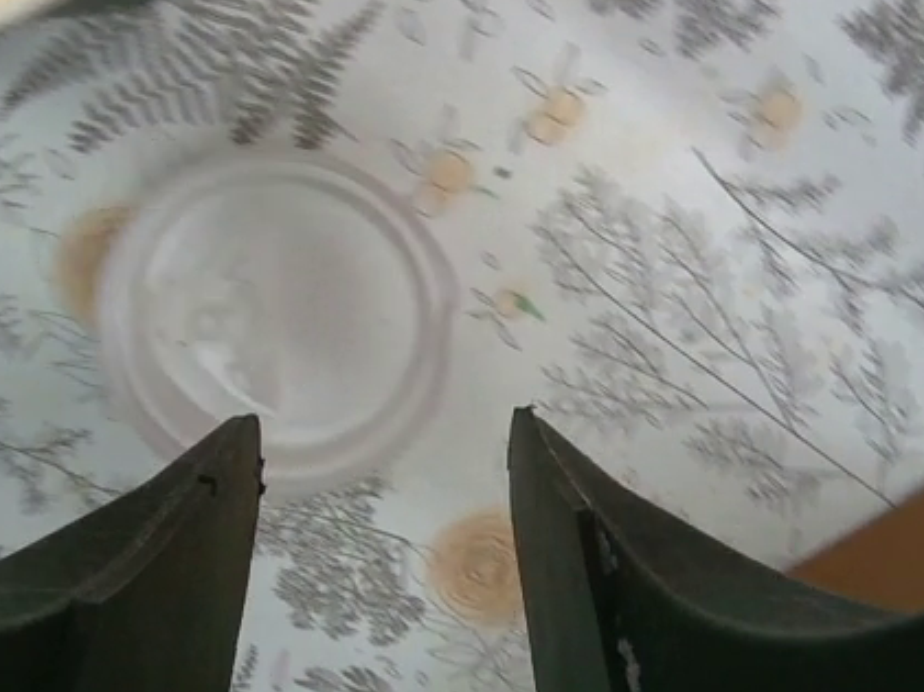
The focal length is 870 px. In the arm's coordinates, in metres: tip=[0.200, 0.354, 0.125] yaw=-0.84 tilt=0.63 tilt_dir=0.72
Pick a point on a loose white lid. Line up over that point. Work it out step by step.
Loose white lid: pixel (277, 306)
Spot straight below the gripper: (386, 317)
Error right in the picture ≈ -0.029 m
Error up in the picture ≈ 0.003 m
Picture right, in the arm's axes = (cos(yaw), sin(yaw)) = (cos(-0.84), sin(-0.84)) = (0.667, -0.745)
Picture up, in the arm's axes = (-sin(yaw), cos(yaw)) = (0.745, 0.667)
Move = error right × picture right + error up × picture up = -0.029 × (0.667, -0.745) + 0.003 × (0.745, 0.667) = (-0.017, 0.024) m
Goal = tip + move = (0.200, 0.354) + (-0.017, 0.024) = (0.183, 0.378) m
Distance to move = √((-0.017)² + 0.024²) = 0.029 m
Already lined up (within 0.02 m)? 0.029 ≥ 0.02, so no
